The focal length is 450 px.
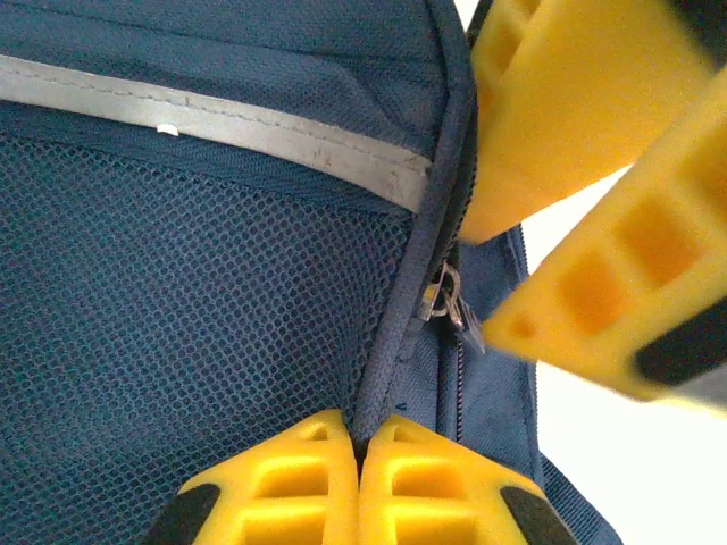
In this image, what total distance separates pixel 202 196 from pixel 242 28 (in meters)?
0.043

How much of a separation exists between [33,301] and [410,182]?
9.3 cm

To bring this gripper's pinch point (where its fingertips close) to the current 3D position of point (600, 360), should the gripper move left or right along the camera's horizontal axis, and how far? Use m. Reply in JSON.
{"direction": "right", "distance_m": 0.031}

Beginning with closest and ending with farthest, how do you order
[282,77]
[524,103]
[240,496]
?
[240,496], [524,103], [282,77]

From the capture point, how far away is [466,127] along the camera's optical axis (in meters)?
0.086

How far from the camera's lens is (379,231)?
0.308ft

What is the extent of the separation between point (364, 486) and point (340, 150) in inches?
2.64

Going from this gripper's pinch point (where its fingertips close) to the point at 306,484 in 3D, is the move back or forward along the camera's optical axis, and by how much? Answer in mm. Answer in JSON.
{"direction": "back", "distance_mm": 21}

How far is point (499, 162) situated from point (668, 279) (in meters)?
0.054

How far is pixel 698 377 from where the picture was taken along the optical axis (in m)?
0.047

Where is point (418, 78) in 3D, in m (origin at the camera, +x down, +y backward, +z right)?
(-0.042, -0.096, 0.013)

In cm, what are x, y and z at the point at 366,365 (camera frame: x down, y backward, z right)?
(1.6, -8.1, 0.2)

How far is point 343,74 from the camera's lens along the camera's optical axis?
102 mm

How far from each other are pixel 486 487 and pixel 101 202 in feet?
0.342

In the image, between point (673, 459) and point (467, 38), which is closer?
point (467, 38)

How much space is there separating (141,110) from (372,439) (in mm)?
92

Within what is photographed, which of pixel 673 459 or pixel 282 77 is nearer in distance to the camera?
pixel 282 77

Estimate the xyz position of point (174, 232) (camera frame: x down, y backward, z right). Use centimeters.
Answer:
(-1.1, -10.6, -4.3)

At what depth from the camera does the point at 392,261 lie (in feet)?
0.286

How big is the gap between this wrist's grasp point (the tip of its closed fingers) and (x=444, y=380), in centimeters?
4.2

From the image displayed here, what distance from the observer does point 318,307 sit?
10.0 centimetres

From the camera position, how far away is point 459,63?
8.9 cm

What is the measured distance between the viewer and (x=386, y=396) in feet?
0.263

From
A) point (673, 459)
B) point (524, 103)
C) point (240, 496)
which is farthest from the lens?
point (673, 459)

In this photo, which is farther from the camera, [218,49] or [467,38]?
[218,49]

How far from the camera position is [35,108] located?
4.37 inches

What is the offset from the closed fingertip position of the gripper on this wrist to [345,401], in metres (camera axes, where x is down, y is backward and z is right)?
(-0.011, 0.011, -0.003)
